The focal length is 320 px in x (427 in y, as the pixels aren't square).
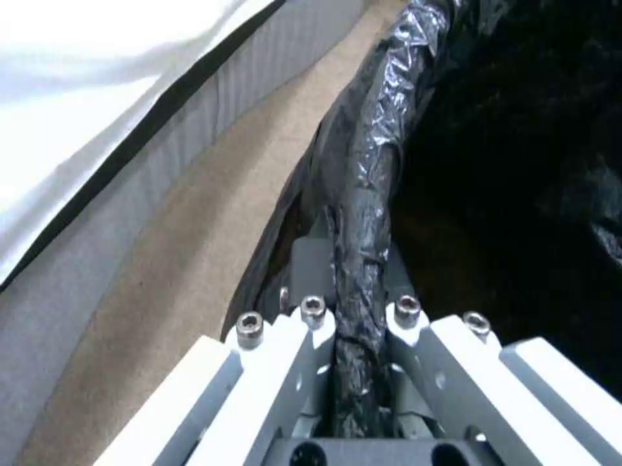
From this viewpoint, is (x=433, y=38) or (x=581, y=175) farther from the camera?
(x=581, y=175)

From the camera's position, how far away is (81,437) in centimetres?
41.2

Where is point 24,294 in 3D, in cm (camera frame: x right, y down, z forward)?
(-32.2, 5.3, 35.1)

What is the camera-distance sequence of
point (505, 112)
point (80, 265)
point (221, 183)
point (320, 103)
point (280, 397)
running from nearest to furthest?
point (280, 397) < point (505, 112) < point (80, 265) < point (221, 183) < point (320, 103)

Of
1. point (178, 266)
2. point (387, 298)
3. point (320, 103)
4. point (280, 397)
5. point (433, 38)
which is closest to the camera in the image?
point (280, 397)

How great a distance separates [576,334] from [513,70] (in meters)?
0.14

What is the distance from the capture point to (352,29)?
1119 mm

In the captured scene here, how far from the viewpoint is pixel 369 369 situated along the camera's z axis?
0.08m

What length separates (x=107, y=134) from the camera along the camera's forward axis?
0.741 feet

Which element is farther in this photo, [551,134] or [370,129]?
[551,134]

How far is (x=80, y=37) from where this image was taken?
188 millimetres

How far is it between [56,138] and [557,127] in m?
0.30

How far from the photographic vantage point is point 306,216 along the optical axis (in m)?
0.13

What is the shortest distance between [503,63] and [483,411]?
0.16 m

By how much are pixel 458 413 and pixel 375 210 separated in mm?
46

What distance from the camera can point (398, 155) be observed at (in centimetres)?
10.4

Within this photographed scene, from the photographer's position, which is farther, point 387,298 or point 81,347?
point 81,347

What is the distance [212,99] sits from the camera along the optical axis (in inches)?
24.43

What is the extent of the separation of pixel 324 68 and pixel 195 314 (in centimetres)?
68.9

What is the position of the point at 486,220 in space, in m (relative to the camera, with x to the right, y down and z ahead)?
(0.129, -0.006, 0.233)

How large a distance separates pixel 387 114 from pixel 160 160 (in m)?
0.53

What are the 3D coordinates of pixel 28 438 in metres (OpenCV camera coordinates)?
(-0.359, 0.197, 0.397)

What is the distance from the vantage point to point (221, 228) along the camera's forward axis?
607 millimetres
